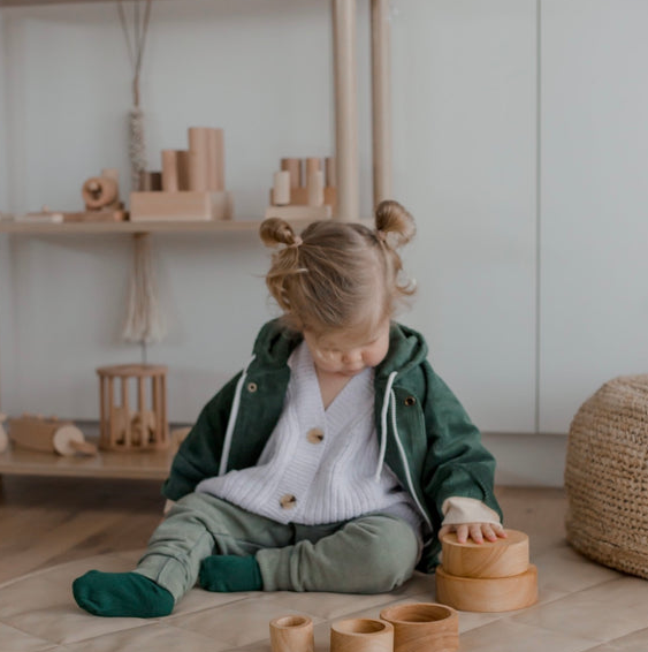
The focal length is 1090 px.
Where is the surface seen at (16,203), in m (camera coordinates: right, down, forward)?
(-0.63, -0.25, 2.22)

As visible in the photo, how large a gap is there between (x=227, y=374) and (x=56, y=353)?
1.20 ft

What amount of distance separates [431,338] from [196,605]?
878mm

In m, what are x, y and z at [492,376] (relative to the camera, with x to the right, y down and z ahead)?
(0.32, 0.09, 2.06)

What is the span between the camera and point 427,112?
80.3 inches

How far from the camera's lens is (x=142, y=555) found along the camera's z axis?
61.2 inches

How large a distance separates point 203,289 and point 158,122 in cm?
34

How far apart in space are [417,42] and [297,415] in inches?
34.2

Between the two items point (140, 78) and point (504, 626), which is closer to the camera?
point (504, 626)

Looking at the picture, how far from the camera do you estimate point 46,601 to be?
54.2 inches

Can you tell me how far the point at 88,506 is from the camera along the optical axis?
1976 mm

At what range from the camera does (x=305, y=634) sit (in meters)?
1.16

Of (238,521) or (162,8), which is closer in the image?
(238,521)

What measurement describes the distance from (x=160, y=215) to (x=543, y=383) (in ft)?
2.51

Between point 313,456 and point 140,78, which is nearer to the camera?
point 313,456

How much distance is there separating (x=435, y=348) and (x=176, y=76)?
2.39 ft

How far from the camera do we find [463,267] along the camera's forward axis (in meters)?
2.05

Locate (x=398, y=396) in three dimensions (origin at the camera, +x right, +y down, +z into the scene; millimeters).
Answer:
(101, 95, 1468)

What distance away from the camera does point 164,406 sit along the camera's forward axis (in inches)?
80.1

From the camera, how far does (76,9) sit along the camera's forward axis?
216 cm

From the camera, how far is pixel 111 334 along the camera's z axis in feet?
7.27
